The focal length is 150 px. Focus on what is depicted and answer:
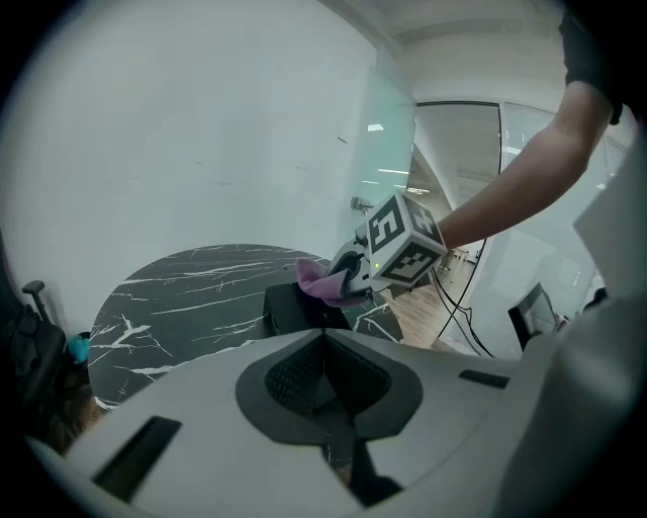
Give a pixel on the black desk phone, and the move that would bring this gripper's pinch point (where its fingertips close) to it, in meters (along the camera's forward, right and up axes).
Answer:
[294,310], offset (0.121, -0.051, -0.031)

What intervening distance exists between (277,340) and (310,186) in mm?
866

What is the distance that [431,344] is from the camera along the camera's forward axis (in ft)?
4.475

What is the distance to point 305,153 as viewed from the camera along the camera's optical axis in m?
0.731

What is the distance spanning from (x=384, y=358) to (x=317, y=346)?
0.149 ft

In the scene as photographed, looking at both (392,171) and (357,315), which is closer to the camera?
(357,315)

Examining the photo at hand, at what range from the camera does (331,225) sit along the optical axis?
100.7 cm

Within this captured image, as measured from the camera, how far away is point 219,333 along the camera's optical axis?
0.234m

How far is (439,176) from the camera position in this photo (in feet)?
7.835

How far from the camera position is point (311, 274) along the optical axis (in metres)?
0.264

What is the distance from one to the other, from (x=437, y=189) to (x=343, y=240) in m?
3.691

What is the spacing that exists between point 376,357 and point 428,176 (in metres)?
3.627

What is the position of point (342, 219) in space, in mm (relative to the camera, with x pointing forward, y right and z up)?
(1043, 141, 265)

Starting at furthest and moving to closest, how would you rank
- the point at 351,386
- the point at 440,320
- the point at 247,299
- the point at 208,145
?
the point at 440,320
the point at 208,145
the point at 247,299
the point at 351,386

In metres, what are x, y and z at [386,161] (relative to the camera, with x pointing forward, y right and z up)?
(1.091, 0.536, 0.794)

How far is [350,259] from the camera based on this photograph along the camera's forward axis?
24.9 cm

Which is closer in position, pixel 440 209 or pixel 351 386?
pixel 351 386

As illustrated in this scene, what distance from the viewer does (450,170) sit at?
2617 millimetres
